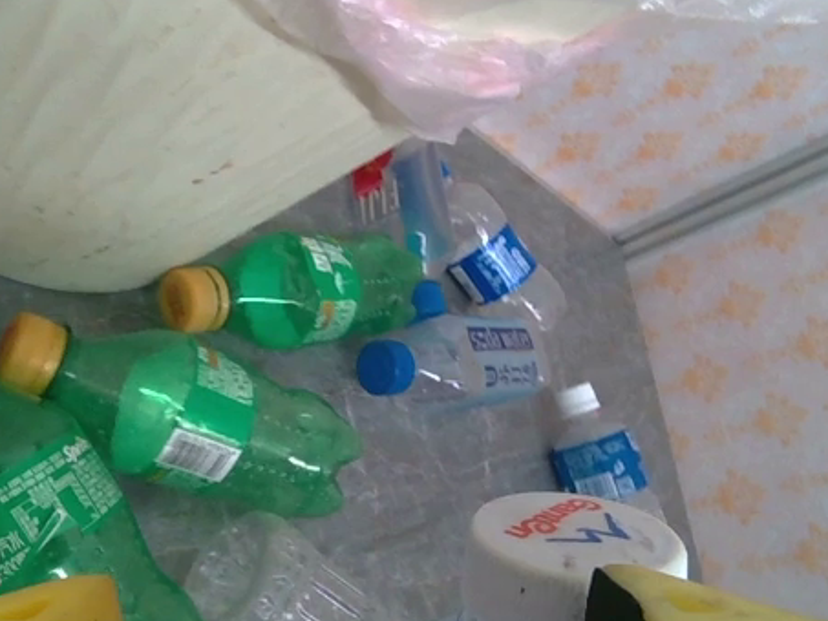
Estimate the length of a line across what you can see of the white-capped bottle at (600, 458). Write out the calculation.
True size ≈ 6.4 cm
Endpoints: (557, 475), (637, 444)
Size in pixels = √((637 - 557)² + (475 - 444)²) = 86 px
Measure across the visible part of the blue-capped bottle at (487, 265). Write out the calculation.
True size ≈ 5.7 cm
Endpoints: (458, 287), (520, 242)
Size in pixels = √((520 - 458)² + (287 - 242)²) = 77 px
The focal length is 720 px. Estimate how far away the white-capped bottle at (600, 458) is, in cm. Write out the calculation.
Distance = focal length × true size / size in pixels = 720 × 6.4 / 86 = 53.6 cm
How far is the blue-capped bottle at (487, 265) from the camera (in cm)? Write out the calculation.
Distance = focal length × true size / size in pixels = 720 × 5.7 / 77 = 53.3 cm
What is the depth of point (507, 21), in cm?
18.0
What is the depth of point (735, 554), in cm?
76.3
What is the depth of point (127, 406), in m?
0.267
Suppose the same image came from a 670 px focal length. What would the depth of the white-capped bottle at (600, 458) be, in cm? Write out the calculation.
Distance = focal length × true size / size in pixels = 670 × 6.4 / 86 = 49.9 cm
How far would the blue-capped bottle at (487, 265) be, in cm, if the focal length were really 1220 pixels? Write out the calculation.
Distance = focal length × true size / size in pixels = 1220 × 5.7 / 77 = 90.3 cm
